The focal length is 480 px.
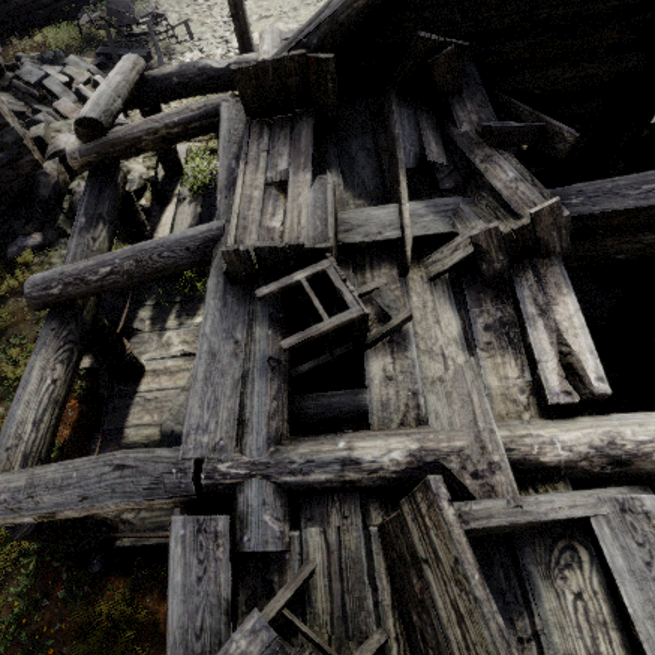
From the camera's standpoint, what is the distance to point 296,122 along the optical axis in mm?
4923

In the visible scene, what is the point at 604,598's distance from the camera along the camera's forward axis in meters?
2.86

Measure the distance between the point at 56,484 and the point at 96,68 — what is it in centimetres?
1300

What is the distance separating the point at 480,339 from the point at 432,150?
1979mm

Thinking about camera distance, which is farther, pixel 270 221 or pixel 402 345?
pixel 270 221

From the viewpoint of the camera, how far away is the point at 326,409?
3.64 meters

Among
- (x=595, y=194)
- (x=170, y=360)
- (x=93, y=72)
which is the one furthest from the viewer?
(x=93, y=72)

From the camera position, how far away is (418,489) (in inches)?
109

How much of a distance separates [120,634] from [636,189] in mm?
7064

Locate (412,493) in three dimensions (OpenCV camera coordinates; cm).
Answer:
(46, 92, 282)

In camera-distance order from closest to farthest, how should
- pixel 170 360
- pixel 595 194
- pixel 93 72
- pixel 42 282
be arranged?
pixel 595 194 → pixel 42 282 → pixel 170 360 → pixel 93 72

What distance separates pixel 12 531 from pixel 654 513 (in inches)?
203

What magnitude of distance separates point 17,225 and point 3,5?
10.1 meters

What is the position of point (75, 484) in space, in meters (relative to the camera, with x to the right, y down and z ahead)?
(-1.85, 1.14, 3.40)

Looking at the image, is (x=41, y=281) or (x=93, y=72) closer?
(x=41, y=281)

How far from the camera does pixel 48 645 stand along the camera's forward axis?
5.58 m

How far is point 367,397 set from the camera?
3.63 meters

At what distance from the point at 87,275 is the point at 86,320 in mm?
803

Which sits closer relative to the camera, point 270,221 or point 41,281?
point 270,221

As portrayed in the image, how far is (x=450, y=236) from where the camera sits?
428 centimetres

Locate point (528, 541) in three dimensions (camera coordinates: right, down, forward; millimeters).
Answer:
(1135, 1221, 3007)

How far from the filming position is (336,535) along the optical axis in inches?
122

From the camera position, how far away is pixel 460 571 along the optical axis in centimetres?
245
